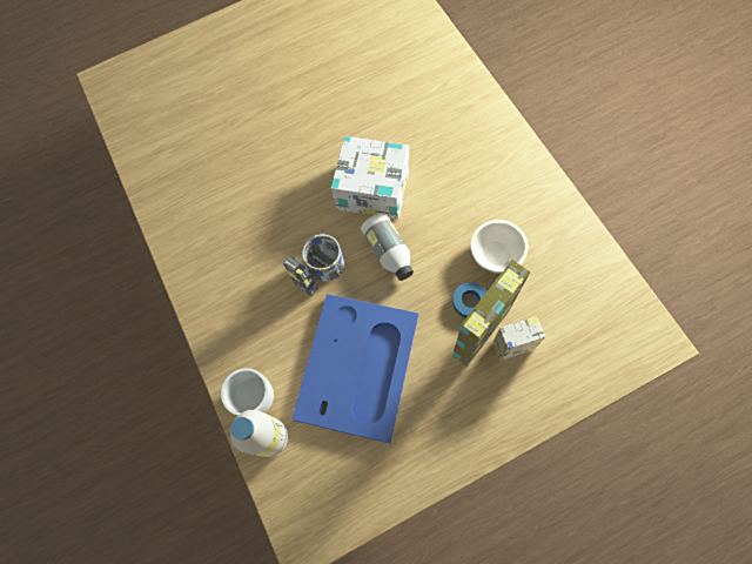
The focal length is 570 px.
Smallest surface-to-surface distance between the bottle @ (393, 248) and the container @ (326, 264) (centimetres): 5.1 centimeters
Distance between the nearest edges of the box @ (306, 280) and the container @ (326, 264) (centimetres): 1.3 centimeters
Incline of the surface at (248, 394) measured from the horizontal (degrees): 0°
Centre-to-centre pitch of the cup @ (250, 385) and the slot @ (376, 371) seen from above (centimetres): 21.0 centimeters
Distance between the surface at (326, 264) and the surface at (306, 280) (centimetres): 9.6 centimeters
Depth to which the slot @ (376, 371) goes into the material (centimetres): 1.3 centimeters
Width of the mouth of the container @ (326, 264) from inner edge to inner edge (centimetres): 6.1 centimeters
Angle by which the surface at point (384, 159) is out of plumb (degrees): 90°
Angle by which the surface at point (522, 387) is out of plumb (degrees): 90°
